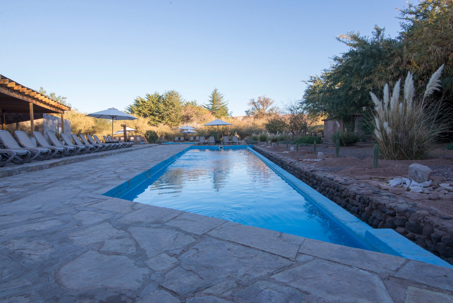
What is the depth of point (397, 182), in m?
3.223
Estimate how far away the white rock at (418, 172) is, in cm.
308.2
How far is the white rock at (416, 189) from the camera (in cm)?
287.3
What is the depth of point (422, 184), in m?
2.957
